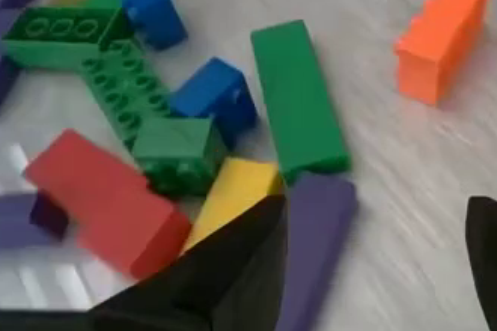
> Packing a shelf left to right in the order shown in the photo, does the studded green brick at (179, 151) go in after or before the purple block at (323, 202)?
before
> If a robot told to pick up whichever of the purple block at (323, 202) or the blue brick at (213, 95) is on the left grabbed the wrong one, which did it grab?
the purple block
